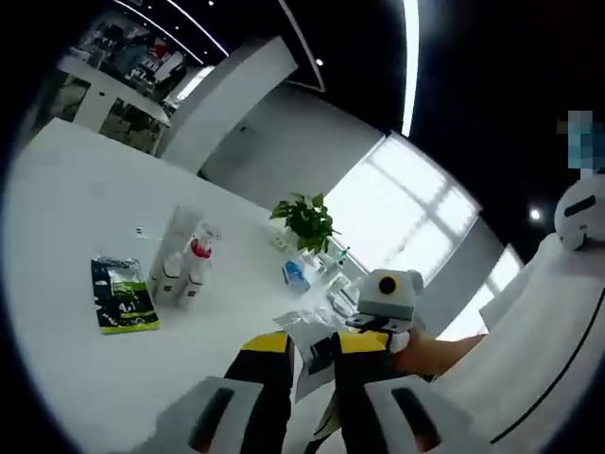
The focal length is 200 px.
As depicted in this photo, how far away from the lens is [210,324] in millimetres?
347

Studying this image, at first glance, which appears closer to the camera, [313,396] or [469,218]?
[313,396]

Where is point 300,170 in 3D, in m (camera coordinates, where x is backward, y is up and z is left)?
(-2.705, 0.982, 0.161)

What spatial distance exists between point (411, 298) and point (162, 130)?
104.77 inches

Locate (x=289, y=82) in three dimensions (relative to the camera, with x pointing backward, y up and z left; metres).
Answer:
(-2.809, 2.885, 0.400)

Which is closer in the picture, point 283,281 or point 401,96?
point 283,281

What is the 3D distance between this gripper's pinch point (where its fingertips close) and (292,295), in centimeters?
66.6

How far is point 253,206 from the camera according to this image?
145.9 centimetres

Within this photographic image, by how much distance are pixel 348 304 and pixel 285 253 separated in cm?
51.3

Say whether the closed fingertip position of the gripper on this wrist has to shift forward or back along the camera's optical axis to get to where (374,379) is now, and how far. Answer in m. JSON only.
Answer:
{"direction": "back", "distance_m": 0.062}

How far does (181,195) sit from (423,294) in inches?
102.69

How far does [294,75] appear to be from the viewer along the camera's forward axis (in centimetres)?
267.3

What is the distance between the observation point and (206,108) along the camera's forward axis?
1.829 metres

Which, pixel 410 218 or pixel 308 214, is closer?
pixel 308 214

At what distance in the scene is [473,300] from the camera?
6.508ft

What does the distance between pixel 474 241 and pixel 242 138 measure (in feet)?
13.014

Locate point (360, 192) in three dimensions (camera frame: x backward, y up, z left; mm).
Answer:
(-2511, 625, -642)

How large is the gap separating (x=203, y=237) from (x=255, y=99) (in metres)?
2.818

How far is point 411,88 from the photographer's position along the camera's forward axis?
1294 mm

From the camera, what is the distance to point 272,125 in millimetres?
2894

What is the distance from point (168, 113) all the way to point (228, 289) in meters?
4.735

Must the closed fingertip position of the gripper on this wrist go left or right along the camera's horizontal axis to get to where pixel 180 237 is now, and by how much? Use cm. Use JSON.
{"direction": "left", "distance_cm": 21.0}

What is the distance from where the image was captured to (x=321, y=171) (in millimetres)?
2629

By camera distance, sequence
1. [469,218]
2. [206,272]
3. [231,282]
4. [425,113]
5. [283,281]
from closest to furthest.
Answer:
[206,272] → [231,282] → [283,281] → [425,113] → [469,218]

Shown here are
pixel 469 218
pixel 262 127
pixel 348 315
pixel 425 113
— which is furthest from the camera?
pixel 262 127

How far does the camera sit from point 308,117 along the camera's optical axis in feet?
9.061

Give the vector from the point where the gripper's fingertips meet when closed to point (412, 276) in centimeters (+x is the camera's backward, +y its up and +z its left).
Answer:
(-11.5, 0.2, -13.7)
